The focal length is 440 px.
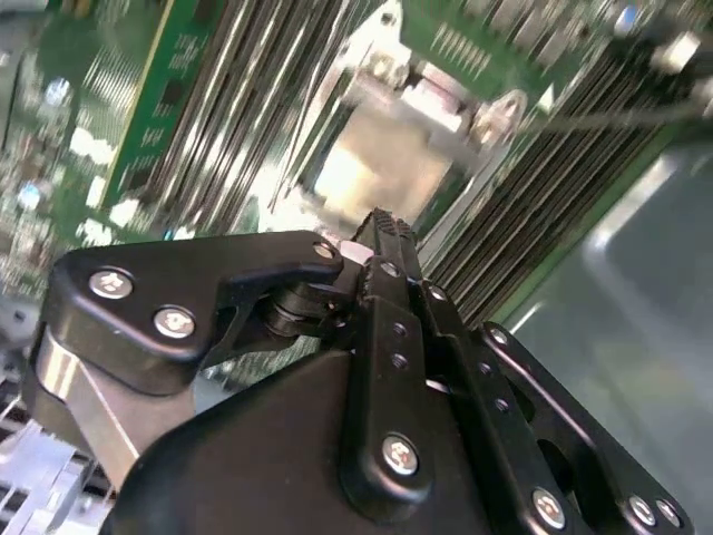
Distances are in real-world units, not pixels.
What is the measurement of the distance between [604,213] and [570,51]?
0.069 m

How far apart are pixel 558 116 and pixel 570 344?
0.292ft

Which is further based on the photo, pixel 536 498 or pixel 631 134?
pixel 631 134

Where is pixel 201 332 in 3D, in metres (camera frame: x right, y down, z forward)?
(-0.024, 0.011, 0.070)

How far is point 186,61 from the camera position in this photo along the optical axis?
14.5cm

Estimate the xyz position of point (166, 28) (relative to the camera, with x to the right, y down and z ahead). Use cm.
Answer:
(-5.4, -6.8, 12.5)

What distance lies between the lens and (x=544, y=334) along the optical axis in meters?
0.190

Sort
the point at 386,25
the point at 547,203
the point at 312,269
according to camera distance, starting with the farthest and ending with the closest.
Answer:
the point at 547,203 > the point at 386,25 > the point at 312,269

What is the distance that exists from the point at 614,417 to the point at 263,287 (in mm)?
124

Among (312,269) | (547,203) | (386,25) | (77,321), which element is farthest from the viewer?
(547,203)

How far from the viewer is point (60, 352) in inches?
2.65

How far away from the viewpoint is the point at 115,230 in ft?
0.631

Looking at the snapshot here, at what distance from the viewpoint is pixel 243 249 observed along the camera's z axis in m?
0.096

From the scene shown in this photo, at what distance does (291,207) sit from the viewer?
18.1 centimetres

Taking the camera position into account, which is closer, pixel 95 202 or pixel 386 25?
pixel 386 25

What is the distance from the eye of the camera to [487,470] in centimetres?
7.2

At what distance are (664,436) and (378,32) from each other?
157 mm

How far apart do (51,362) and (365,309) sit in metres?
0.058

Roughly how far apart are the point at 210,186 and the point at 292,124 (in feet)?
0.141

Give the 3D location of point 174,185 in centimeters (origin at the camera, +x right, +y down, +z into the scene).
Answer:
(-7.3, -3.2, 17.8)

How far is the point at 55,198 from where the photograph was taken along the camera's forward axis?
0.185 m

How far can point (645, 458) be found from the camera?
0.130m

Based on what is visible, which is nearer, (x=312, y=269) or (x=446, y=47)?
(x=312, y=269)
